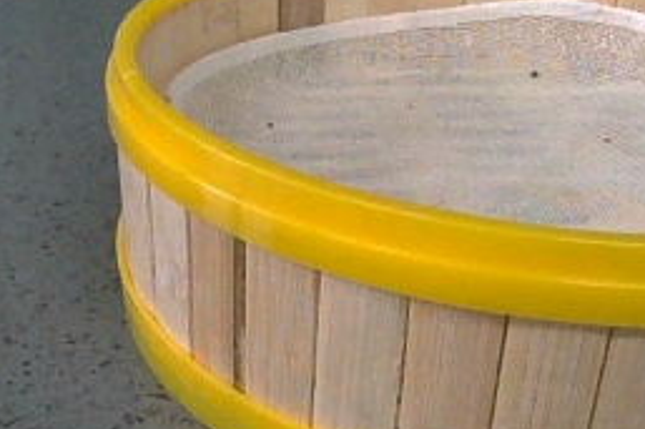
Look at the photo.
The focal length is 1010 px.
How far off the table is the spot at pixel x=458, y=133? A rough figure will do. 3 centimetres
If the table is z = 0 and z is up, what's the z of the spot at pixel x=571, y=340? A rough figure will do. 5 centimetres
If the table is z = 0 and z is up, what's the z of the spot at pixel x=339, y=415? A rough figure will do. 2 centimetres
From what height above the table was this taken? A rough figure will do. 14 centimetres
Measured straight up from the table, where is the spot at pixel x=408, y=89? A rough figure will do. 3 centimetres
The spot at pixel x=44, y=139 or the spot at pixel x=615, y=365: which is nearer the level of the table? the spot at pixel x=44, y=139
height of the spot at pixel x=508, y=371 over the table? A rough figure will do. 4 centimetres
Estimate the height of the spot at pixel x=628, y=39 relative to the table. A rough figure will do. 4 centimetres
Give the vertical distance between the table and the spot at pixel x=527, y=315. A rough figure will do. 5 centimetres
